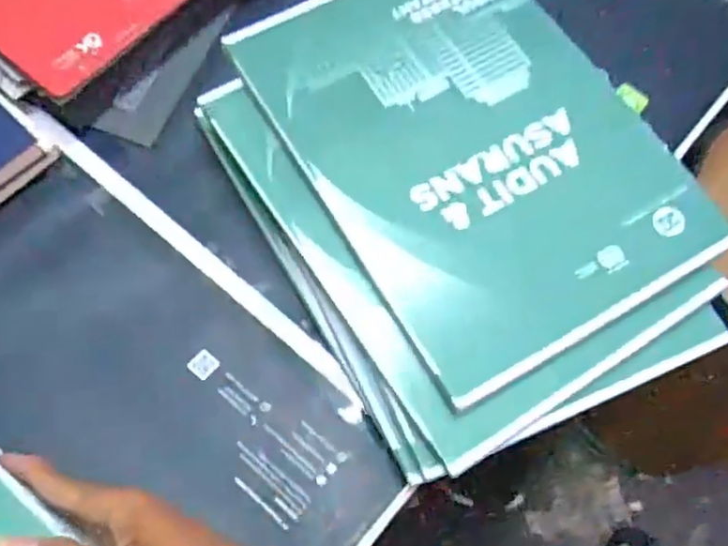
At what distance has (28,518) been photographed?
370 millimetres

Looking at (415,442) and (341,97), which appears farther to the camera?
(341,97)

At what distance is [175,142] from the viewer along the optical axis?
56.8 cm

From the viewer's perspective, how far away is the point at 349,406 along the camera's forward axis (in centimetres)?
45.6

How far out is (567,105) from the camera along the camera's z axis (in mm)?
481

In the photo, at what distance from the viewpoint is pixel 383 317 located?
1.420ft

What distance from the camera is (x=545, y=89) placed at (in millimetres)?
489

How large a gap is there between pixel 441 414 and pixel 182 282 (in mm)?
210

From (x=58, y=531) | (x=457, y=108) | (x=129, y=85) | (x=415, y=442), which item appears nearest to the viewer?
(x=58, y=531)

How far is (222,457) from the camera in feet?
1.486

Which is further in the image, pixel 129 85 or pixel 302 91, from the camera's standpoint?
pixel 129 85

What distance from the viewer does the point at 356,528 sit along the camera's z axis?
42.9 cm

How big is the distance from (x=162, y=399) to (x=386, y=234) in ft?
0.622

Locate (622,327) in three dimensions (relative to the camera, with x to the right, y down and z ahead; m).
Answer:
(0.159, 0.034, 0.429)

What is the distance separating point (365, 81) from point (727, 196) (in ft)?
3.257

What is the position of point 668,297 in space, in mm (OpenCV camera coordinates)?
(191, 16, 436)

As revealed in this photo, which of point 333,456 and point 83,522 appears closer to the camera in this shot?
point 83,522

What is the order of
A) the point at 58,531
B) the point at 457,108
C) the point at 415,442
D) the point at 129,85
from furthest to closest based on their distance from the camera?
the point at 129,85 > the point at 457,108 > the point at 415,442 > the point at 58,531

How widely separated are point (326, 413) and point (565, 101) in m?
0.267

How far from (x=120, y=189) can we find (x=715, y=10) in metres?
0.524

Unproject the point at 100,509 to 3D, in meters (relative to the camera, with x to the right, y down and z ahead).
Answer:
(-0.143, 0.129, 0.374)

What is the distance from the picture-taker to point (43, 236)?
0.511 metres

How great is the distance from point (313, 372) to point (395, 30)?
0.836ft
